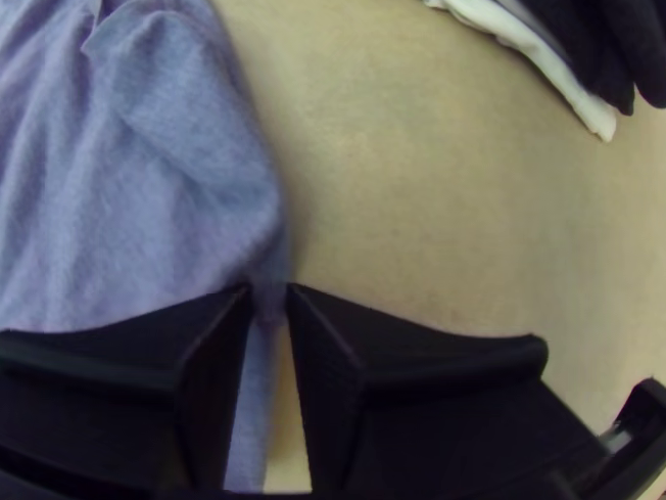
Can you tell me which is farther away, pixel x=163, y=283 or pixel x=482, y=142? Answer: Pixel x=482, y=142.
In the actual world, pixel x=163, y=283 is how far from pixel x=482, y=142? Round it. Write numbers in words. Answer: Fourteen centimetres.
Quick one: depth of pixel x=234, y=67? Round it. Write numbers in words. Answer: Thirteen centimetres.
how far away is pixel x=311, y=2 from pixel x=465, y=189
Round it. Write numbers in words. Answer: Eleven centimetres.
Quick one: depth of pixel x=536, y=189? Round it. Write numbers in words. Answer: Fourteen centimetres.
How far from the camera would you say pixel x=465, y=189 is? Round it. Write numbers in words. Answer: Thirteen centimetres.
